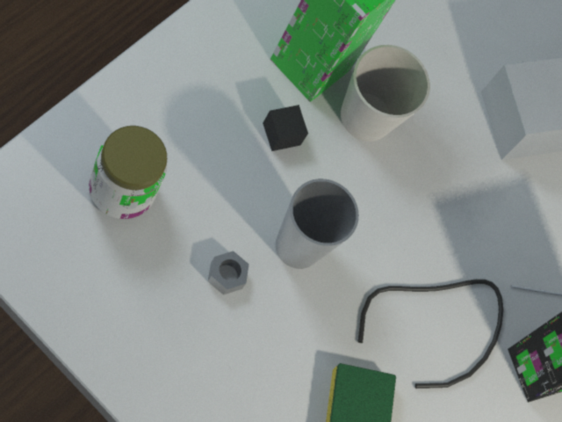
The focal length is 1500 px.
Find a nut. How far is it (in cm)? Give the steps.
Pixel: (235, 264)
Endpoints: (212, 259), (244, 286)
Size in the image = √((244 - 212)² + (286 - 259)²) = 42 px
True size ≈ 4.4 cm
Distance = focal length · true size / size in the image = 1500 · 4.4 / 42 = 157.1 cm
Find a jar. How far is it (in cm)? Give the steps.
Pixel: (128, 171)
Endpoints: (95, 161), (161, 183)
Size in the image = √((161 - 95)² + (183 - 161)²) = 70 px
True size ≈ 7.1 cm
Distance = focal length · true size / size in the image = 1500 · 7.1 / 70 = 152.1 cm
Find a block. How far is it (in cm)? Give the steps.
Pixel: (285, 127)
Endpoints: (265, 132), (305, 123)
Size in the image = √((305 - 265)² + (132 - 123)²) = 41 px
True size ≈ 4.7 cm
Distance = focal length · true size / size in the image = 1500 · 4.7 / 41 = 172.0 cm
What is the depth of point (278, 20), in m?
1.74
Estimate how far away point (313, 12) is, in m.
1.58
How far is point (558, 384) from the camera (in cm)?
157.0
